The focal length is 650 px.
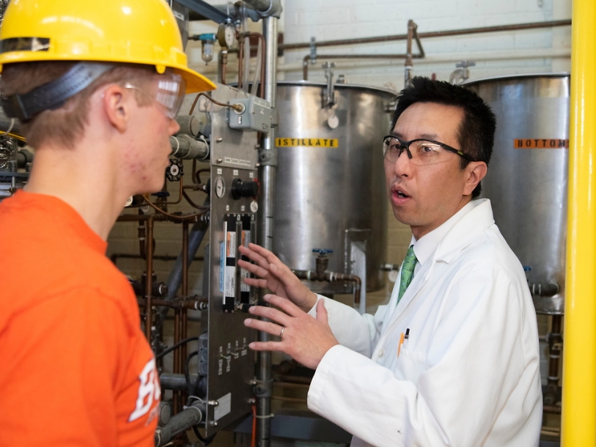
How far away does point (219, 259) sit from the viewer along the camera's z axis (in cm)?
202

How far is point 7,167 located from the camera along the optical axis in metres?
1.92

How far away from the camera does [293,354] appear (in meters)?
1.29

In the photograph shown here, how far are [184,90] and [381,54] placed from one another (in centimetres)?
247

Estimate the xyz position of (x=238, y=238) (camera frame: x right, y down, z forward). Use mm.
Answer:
(-192, 48, 2106)

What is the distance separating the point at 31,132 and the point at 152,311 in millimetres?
2058

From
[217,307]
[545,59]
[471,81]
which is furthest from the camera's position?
[545,59]

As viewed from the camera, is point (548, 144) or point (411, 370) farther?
point (548, 144)

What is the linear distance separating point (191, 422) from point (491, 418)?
1.08 metres

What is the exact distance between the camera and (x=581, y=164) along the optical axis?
81 cm

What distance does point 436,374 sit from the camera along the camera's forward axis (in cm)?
114

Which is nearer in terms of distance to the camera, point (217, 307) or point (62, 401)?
point (62, 401)

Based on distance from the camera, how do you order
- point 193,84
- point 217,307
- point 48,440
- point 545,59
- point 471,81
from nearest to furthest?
1. point 48,440
2. point 193,84
3. point 217,307
4. point 471,81
5. point 545,59

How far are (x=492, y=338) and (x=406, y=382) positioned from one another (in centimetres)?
17

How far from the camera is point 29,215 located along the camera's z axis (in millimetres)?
715

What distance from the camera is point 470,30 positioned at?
3.10m

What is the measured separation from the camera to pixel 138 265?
11.6ft

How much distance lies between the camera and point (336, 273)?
8.39 feet

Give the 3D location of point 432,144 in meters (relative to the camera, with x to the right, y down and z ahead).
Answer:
(0.30, -0.18, 1.49)

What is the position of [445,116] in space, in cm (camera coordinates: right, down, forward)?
(34, -24, 150)

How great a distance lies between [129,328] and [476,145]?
107 centimetres

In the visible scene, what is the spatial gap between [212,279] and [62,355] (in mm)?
1376

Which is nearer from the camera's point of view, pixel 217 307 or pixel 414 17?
pixel 217 307
